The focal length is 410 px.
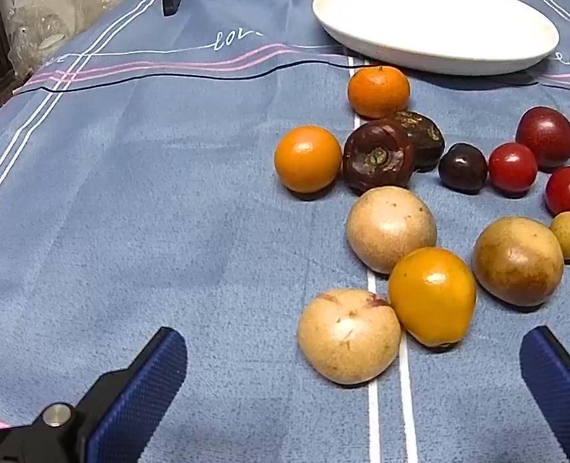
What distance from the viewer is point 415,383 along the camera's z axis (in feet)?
0.500

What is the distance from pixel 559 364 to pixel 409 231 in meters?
0.107

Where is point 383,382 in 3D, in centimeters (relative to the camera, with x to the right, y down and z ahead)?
(3.8, 6.2, 15.5)

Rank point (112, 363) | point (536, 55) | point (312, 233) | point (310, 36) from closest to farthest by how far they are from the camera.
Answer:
point (112, 363) → point (312, 233) → point (536, 55) → point (310, 36)

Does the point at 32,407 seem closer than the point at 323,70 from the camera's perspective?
Yes

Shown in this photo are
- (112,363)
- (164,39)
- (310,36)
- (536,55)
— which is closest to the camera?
(112,363)

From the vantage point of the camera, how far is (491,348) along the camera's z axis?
0.513 feet

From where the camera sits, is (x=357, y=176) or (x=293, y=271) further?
(x=357, y=176)

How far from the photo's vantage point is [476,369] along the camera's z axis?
0.496ft

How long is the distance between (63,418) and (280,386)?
103mm

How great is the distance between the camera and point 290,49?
13.31 inches

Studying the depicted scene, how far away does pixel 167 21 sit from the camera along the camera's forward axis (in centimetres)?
47.0

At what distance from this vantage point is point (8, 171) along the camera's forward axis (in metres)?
0.292

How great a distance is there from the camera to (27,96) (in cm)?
35.9

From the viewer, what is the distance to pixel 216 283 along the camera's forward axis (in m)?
0.200

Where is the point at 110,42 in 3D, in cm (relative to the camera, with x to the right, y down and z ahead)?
(-22.4, -22.6, 43.6)

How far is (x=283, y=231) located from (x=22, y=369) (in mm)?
163

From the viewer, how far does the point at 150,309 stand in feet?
0.635

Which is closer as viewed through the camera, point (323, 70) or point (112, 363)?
point (112, 363)

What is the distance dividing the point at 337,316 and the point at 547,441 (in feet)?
0.324

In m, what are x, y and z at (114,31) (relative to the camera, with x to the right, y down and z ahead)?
(-0.233, -0.253, 0.457)

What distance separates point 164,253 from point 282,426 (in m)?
0.113

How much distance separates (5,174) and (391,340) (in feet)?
1.069
